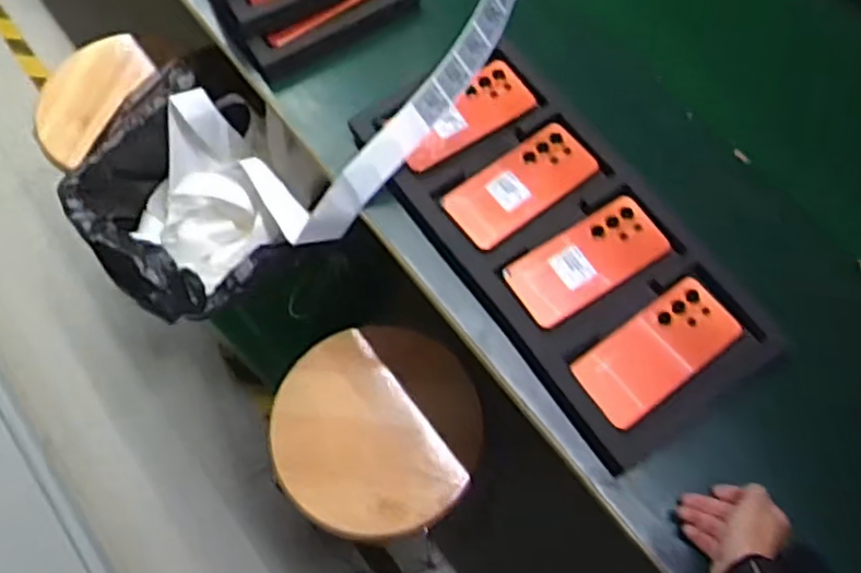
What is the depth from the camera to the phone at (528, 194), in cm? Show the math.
Edges: (459, 227), (578, 141)
Physical span across the view ≈ 16.6 cm
Span in the image = √((578 − 459)² + (227 − 141)²) = 147 px
Focal length ≈ 730 px
Distance from the camera = focal length × physical span ÷ span in the image = 730 × 16.6 ÷ 147 = 82.4 cm
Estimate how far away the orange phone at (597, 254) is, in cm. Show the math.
Edges: (521, 303), (650, 218)
Physical span across the view ≈ 16.8 cm
Span in the image = √((650 − 521)² + (303 − 218)²) = 154 px
Distance from the camera = focal length × physical span ÷ span in the image = 730 × 16.8 ÷ 154 = 79.6 cm
